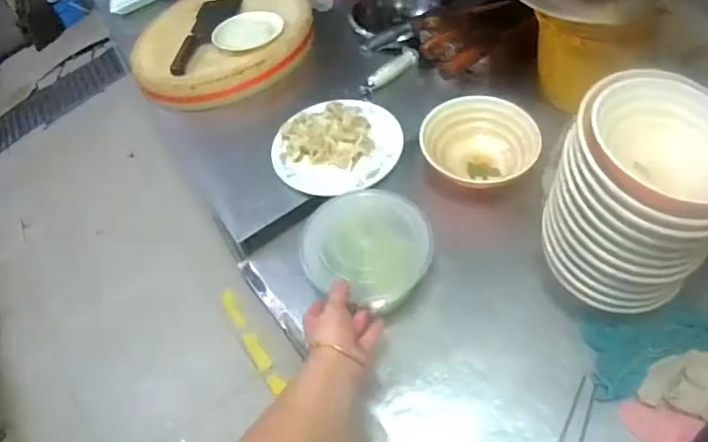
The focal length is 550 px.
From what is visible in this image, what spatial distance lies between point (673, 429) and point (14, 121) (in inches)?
120.37

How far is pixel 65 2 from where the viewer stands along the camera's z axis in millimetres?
2910

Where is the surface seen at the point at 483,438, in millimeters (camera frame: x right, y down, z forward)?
(156, 270, 629)

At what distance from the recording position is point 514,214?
2.668 feet

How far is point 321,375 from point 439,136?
48.1 centimetres

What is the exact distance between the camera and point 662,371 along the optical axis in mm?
608

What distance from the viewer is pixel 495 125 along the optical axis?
2.776ft

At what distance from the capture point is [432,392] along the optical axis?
2.221 ft

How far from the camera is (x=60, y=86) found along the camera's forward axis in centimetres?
265.1

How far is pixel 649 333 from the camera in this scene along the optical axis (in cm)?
66.1

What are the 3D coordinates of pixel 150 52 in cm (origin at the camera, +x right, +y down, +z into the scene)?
(-43.5, -35.2, 106.6)

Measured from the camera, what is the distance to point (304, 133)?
91.7 centimetres

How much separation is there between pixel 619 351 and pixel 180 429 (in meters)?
1.248

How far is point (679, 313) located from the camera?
26.47 inches

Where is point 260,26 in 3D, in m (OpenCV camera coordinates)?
(-0.193, -0.388, 1.042)
